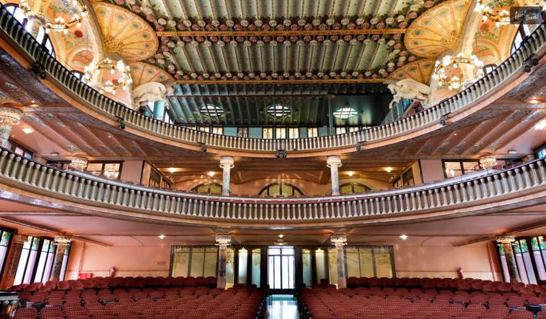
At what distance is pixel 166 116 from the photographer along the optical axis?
22.7 meters

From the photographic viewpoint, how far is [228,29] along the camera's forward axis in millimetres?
16431

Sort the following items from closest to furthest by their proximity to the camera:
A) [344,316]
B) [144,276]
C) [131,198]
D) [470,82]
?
[344,316] → [131,198] → [470,82] → [144,276]

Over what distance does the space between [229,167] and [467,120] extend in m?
12.0

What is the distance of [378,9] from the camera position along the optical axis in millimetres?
15355

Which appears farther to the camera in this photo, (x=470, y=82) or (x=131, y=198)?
(x=470, y=82)

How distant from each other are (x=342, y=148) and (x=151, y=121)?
1040cm

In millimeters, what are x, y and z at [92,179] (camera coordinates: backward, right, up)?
(-12200, -6741, -743)

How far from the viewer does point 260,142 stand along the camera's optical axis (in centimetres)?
1913

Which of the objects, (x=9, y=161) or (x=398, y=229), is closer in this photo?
(x=9, y=161)

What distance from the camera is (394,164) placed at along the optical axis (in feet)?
67.1

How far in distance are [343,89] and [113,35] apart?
13541mm

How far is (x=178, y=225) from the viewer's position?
14846 mm

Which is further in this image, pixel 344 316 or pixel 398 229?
pixel 398 229

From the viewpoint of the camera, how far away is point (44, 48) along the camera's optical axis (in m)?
11.1

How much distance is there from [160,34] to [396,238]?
54.3ft

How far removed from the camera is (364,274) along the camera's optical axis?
18.8 m

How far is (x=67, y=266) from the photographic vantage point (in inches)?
766

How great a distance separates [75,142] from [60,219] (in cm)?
527

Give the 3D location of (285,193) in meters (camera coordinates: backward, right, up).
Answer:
(-23.26, 0.91, -2.45)

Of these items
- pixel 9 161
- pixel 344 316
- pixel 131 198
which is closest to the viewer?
pixel 344 316

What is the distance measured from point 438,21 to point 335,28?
16.4 feet

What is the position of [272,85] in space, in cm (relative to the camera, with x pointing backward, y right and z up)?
(-2072, -6, 471)
